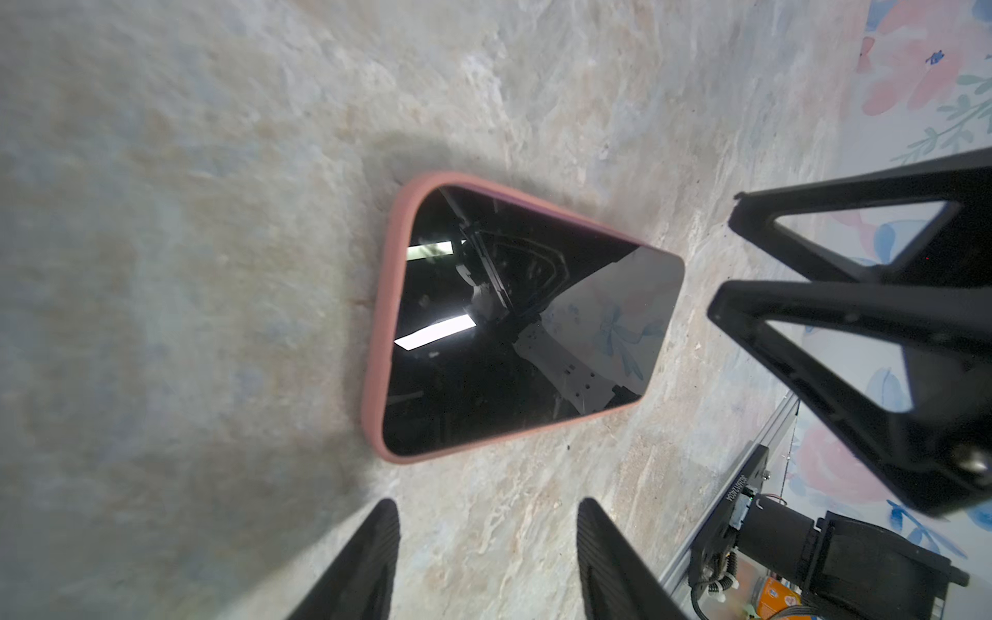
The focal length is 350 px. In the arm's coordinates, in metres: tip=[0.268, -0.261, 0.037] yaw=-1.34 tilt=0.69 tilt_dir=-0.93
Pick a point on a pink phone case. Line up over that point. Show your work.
Pink phone case: at (380, 362)
Where the gripper would land: (433, 467)
Offset right in the image: about -0.019 m
Offset up in the image: about 0.041 m
Image right, in the arm's axes = (cos(yaw), sin(yaw)) = (cos(-1.34), sin(-1.34)) = (0.229, -0.973)
Image up, in the arm's axes = (-sin(yaw), cos(yaw)) = (0.973, 0.229)
Move = offset right * image right + offset up * image up = -0.019 * (0.229, -0.973) + 0.041 * (0.973, 0.229) = (0.036, 0.028) m
New position = tip + move = (0.268, -0.261) + (0.036, 0.028) = (0.304, -0.233) m
Distance to move = sqrt(0.036^2 + 0.028^2) = 0.046 m
Lined up before the move (within 0.02 m)? 0.046 >= 0.02, so no
